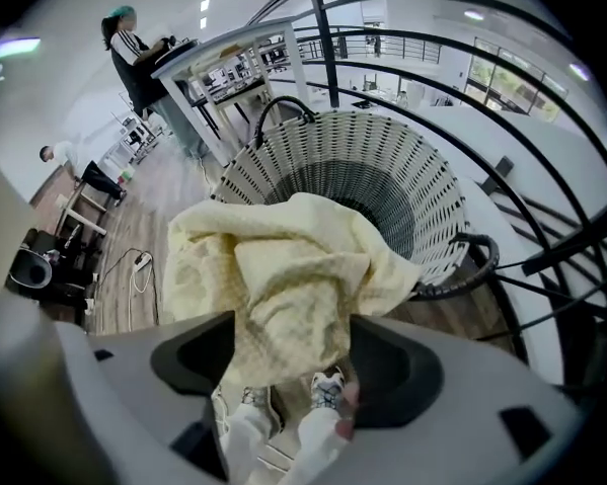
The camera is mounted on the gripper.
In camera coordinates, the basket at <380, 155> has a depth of 32.6 cm.
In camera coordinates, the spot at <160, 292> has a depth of 65.5 cm.
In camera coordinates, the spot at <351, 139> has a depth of 31.8 cm.
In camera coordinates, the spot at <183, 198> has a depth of 94.9 cm.
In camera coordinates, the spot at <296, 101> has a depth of 23.0 cm.
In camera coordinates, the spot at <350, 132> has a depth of 30.3 cm.
